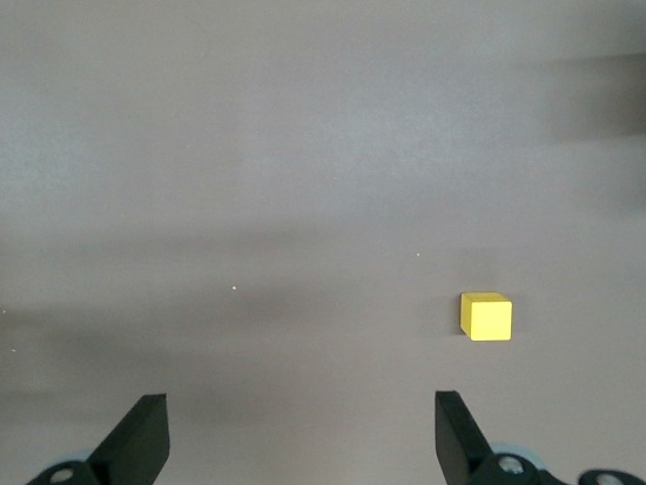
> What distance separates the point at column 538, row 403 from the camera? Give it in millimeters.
Estimated at 622 millimeters.
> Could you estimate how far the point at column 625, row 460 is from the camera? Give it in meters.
0.631 meters from the camera.
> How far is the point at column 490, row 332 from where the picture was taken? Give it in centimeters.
Roughly 55.9 centimeters from the viewpoint.
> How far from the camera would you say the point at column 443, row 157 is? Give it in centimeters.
Somewhere near 57.7 centimeters.
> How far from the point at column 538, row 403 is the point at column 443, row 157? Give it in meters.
Straight line: 0.364 meters.
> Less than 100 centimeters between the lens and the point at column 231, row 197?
Yes
